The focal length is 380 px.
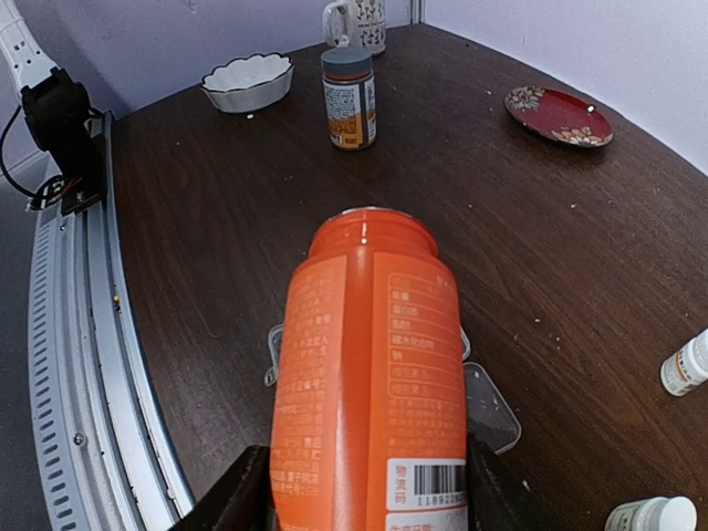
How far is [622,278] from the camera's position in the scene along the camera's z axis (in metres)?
0.281

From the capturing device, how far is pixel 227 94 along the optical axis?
0.456 m

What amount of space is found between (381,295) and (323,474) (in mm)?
42

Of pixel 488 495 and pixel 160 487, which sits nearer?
pixel 488 495

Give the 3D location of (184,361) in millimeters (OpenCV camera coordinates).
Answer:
(-132, 74, 256)

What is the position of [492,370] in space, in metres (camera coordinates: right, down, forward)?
(0.092, 0.074, 0.242)

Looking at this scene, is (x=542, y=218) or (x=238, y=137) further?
(x=238, y=137)

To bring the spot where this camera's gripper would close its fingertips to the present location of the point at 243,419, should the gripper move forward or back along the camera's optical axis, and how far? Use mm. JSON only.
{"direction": "forward", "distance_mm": 136}

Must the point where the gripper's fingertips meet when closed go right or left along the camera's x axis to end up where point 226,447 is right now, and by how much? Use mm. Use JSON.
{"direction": "left", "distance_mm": 89}

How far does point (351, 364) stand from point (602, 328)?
26.3 cm

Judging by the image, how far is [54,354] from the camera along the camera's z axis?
0.256m

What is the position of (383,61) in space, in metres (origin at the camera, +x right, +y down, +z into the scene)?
(0.042, -0.347, 0.583)

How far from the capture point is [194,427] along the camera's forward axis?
0.224 metres

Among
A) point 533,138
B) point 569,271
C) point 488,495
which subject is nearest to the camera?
point 488,495

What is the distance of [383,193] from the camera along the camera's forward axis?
0.361 meters

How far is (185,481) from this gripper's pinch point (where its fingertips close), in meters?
0.181

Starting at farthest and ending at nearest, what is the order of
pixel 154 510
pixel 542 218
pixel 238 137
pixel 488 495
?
1. pixel 238 137
2. pixel 542 218
3. pixel 154 510
4. pixel 488 495

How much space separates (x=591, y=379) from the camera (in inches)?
8.98

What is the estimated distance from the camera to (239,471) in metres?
0.075

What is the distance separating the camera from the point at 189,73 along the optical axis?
0.609 m

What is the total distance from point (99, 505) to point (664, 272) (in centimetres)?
51.4

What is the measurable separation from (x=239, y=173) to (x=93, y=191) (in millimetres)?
204

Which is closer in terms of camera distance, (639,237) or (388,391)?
(388,391)

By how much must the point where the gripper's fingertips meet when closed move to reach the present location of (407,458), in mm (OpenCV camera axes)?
(8, -15, -24)

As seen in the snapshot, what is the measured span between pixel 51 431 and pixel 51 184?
15.78 inches

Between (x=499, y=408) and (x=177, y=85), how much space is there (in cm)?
73.2

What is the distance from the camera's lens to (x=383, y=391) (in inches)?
2.96
